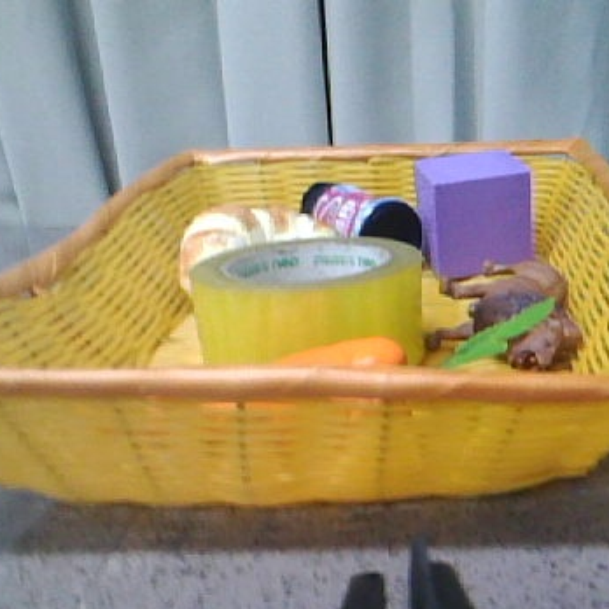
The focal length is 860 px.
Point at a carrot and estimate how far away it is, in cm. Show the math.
Pixel: (368, 350)
Edge pixels: (285, 356), (401, 349)
Span in the image = sqrt((401 - 285)^2 + (356 - 349)^2) = 116 px
True span ≈ 4.7 cm
Depth = focal length * true span / span in the image = 860 * 4.7 / 116 = 34.8 cm
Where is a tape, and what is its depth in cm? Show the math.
Pixel: (272, 301)
Edge pixels: (193, 300), (420, 300)
Span in the image = 420 - 193 = 227 px
True span ≈ 10.3 cm
Depth = focal length * true span / span in the image = 860 * 10.3 / 227 = 39.0 cm
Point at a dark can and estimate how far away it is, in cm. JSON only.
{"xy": [345, 209], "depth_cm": 53.5}
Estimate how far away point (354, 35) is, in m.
0.69
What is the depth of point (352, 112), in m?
0.72
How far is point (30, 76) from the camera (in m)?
0.72
